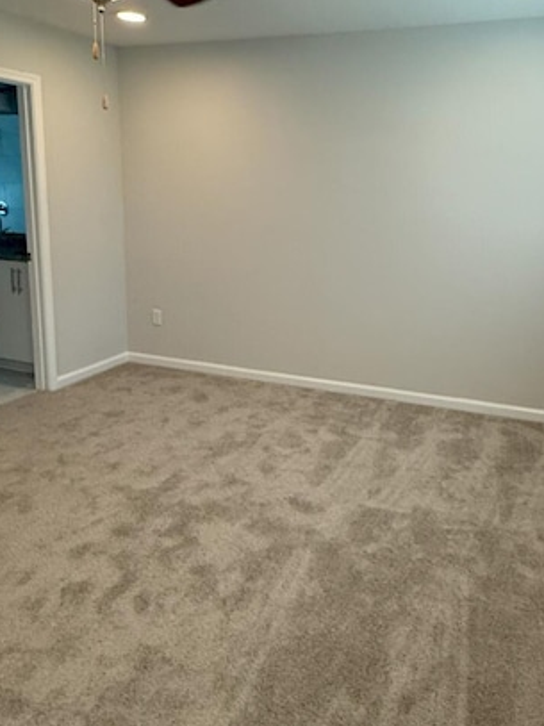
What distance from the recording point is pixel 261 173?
4152 millimetres

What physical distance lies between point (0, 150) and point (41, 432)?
8.29 ft

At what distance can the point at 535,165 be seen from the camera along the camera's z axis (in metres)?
3.30

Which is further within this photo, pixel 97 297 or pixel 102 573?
pixel 97 297

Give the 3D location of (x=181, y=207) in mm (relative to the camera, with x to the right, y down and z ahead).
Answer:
(-658, -1199, 4545)

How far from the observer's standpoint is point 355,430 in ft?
12.1

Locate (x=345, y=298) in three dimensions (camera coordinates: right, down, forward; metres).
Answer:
(0.53, -0.47, 4.12)

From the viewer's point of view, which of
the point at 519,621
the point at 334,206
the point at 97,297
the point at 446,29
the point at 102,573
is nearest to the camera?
the point at 519,621

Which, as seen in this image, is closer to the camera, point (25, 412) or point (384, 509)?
point (384, 509)

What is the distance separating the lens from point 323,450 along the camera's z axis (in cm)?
345

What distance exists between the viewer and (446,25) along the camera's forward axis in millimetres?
3319

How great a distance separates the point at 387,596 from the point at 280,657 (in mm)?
470

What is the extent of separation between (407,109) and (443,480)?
88.2 inches

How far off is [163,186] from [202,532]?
2806 mm

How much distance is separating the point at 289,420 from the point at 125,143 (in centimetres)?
249

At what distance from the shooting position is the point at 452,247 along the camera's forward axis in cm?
366

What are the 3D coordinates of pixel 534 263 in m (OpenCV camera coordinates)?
(1.61, -0.62, 3.46)

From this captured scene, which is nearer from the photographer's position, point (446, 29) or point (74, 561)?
point (74, 561)

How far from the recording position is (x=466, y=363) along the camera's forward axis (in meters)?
3.83

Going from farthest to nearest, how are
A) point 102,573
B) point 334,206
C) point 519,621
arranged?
point 334,206, point 102,573, point 519,621

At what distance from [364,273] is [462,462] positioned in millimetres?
1429

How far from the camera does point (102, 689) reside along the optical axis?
1976 millimetres

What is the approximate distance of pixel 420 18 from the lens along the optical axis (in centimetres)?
322
